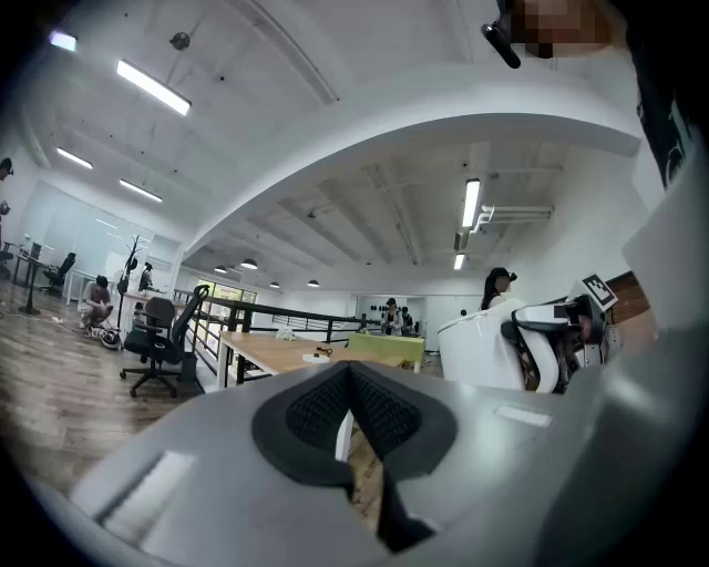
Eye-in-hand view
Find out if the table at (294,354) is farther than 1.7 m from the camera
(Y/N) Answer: N
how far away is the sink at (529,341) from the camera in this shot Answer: Not in this picture
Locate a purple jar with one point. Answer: Not found
